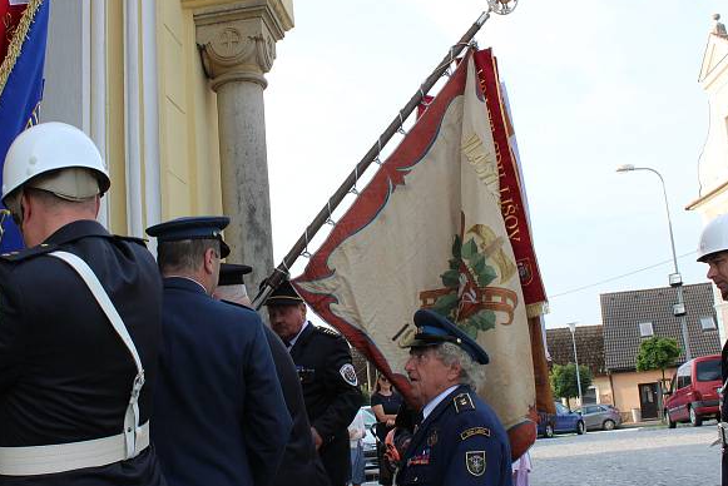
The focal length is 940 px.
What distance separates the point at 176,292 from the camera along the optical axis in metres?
3.02

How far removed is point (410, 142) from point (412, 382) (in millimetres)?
1573

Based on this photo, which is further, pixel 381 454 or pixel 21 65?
pixel 381 454

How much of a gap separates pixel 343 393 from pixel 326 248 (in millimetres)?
1022

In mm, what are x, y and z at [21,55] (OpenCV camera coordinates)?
(-1111, -608, 2998)

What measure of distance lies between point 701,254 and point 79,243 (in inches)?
106

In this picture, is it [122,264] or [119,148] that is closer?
[122,264]

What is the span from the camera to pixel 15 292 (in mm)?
2057

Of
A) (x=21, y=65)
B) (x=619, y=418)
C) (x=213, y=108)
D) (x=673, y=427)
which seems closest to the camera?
(x=21, y=65)

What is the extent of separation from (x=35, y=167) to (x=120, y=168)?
3.02 meters

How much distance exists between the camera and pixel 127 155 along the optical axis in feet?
17.3

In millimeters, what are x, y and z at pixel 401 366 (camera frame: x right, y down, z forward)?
(176, 581, 4477)

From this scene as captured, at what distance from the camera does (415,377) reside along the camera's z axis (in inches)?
140

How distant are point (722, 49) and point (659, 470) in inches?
1115

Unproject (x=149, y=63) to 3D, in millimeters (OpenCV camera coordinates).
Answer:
(-1262, -1059, 5479)

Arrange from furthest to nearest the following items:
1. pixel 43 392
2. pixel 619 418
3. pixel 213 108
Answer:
pixel 619 418, pixel 213 108, pixel 43 392

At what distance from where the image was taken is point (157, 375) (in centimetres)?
291

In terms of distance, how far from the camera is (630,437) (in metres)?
25.1

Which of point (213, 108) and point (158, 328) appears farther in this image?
point (213, 108)

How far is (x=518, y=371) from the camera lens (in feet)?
14.2

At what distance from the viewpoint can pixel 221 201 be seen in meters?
6.30

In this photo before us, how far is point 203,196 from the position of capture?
19.8 feet

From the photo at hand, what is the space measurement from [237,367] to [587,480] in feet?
39.7
